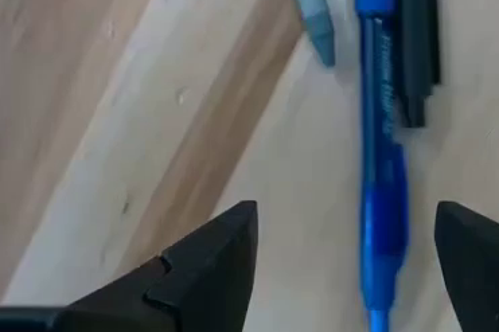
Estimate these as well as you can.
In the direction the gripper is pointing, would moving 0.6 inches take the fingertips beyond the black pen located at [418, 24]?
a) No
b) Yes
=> a
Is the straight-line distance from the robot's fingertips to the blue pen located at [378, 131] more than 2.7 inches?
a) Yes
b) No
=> b
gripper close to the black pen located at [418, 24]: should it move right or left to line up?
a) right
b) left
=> a
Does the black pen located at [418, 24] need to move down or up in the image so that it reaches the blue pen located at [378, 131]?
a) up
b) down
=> b
